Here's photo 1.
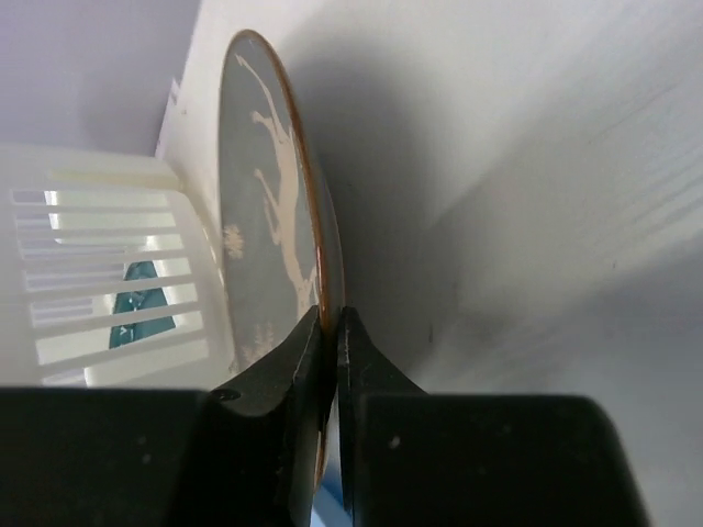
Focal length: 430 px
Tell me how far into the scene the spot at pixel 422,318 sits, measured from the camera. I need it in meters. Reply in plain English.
Depth: 0.178 m.

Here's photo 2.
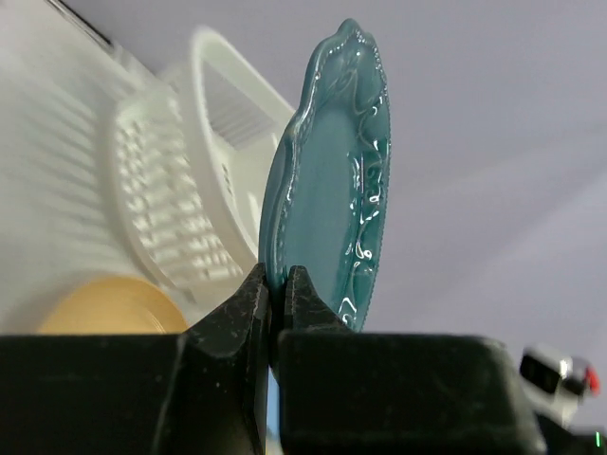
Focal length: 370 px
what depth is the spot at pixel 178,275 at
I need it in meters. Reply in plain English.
That's 0.432 m.

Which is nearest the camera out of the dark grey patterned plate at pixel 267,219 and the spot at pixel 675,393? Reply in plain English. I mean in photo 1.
Going with the spot at pixel 675,393.

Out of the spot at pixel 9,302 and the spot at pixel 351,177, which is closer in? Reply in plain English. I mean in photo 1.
Pretty sure it's the spot at pixel 351,177.

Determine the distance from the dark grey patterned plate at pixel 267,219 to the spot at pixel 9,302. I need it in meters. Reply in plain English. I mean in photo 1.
Straight line: 0.160 m.

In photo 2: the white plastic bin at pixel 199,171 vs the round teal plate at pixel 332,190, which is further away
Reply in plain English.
It would be the white plastic bin.

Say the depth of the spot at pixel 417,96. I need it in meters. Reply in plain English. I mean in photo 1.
Approximately 0.165 m.

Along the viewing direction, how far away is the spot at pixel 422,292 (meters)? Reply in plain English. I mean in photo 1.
0.176 m.

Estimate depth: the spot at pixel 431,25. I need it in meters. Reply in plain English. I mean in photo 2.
The camera is 0.577 m from the spot at pixel 431,25.

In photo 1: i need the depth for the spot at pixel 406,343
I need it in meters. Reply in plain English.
The camera is 0.187 m from the spot at pixel 406,343.

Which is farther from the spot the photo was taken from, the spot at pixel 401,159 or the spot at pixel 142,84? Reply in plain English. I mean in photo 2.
The spot at pixel 401,159, I'd say.

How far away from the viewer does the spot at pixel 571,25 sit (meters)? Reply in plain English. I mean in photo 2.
About 0.601 m from the camera.

